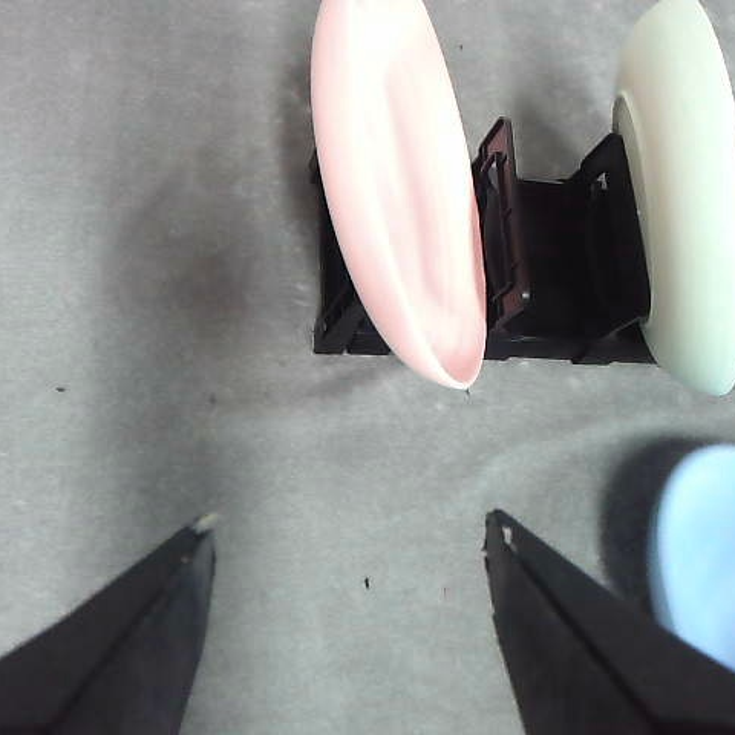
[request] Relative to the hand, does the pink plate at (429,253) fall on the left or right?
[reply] Right, judging by the image.
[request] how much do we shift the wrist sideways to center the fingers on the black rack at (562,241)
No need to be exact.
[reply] 13 cm right or so.
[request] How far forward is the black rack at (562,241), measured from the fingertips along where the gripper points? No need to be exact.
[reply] Around 33 cm forward.
